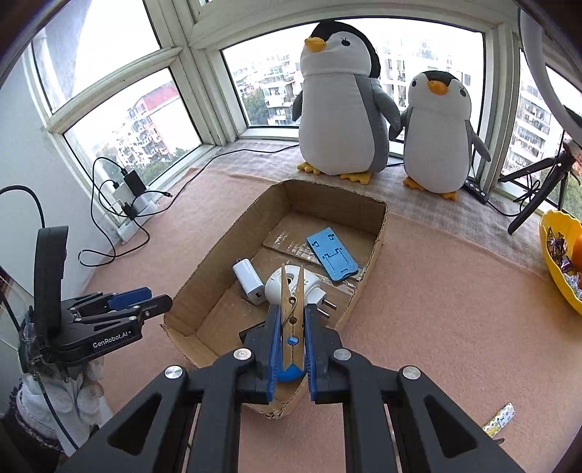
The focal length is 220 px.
Input: I need to know: is the surface at x=386, y=277 over 140 mm from the camera? Reply YES or NO.
Output: YES
Input: Can you estimate how far the surface at x=160, y=260 is from the surface at x=175, y=123?
Output: 442 mm
Input: Can you estimate how far the surface at x=458, y=206 is from the surface at x=208, y=246?
Output: 434 mm
Input: What distance is the surface at x=192, y=297 from the camera at?
Output: 250 mm
Input: In three-dimensional space, how far apart are the surface at x=311, y=417 and the surface at x=192, y=297?
Output: 192 mm
Input: What's the camera's distance to the surface at x=208, y=246?
Output: 361 mm
